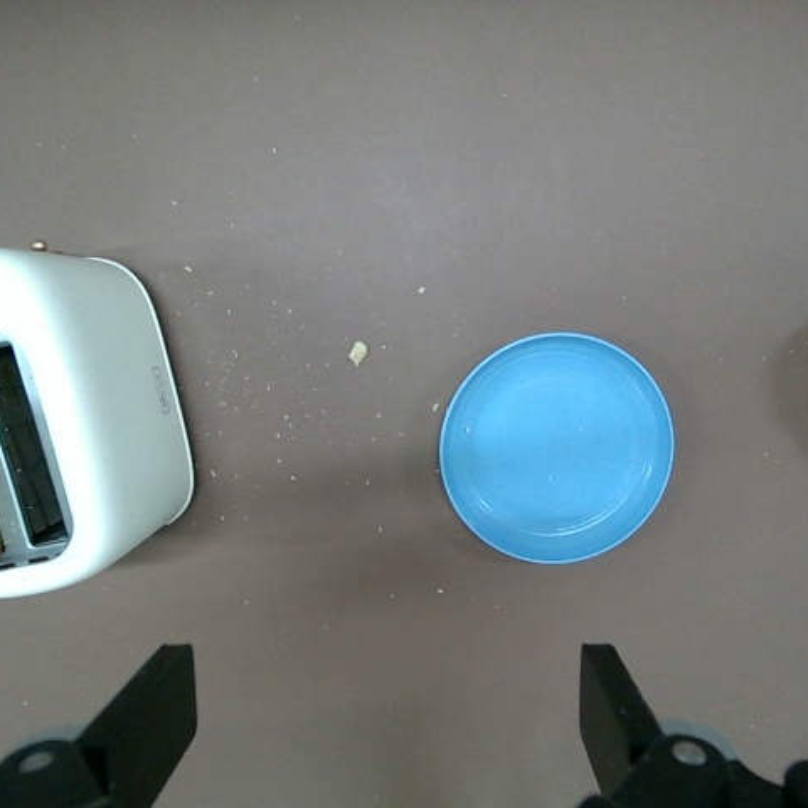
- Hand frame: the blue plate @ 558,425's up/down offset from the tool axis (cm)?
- 1.5 cm up.
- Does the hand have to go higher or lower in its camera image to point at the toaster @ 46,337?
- Up.
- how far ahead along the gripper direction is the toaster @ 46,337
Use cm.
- 23.7 cm.
